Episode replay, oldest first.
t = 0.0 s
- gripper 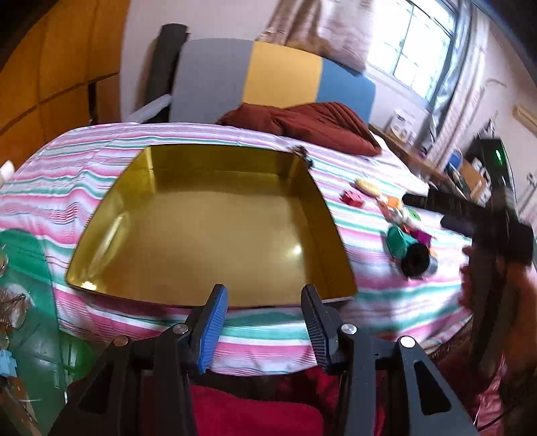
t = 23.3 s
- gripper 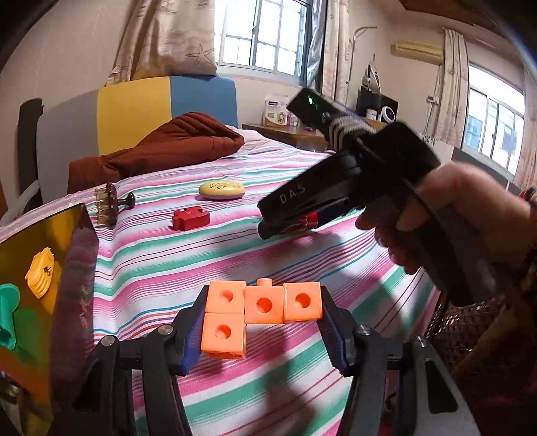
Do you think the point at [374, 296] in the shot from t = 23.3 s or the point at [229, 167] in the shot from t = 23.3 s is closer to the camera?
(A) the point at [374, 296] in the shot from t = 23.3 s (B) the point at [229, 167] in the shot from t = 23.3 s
(A) the point at [374, 296] in the shot from t = 23.3 s
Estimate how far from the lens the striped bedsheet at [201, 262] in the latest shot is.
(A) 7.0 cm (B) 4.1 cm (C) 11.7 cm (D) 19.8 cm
(D) 19.8 cm
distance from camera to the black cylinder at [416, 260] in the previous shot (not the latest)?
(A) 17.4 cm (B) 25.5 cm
(B) 25.5 cm
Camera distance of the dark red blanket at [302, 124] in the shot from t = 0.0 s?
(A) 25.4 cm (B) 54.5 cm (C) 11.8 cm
(B) 54.5 cm
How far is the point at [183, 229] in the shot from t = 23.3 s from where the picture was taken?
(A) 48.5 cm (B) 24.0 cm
(B) 24.0 cm
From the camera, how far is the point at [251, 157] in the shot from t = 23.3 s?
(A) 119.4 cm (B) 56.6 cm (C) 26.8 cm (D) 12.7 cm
(B) 56.6 cm
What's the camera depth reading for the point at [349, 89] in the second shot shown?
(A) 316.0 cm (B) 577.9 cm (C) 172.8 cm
(C) 172.8 cm
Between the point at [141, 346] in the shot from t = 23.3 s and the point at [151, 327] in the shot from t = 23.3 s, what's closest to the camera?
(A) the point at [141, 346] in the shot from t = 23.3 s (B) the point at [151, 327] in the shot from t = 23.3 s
(A) the point at [141, 346] in the shot from t = 23.3 s
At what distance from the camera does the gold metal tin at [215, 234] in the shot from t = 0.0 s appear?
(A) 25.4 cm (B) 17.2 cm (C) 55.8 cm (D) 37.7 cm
(A) 25.4 cm
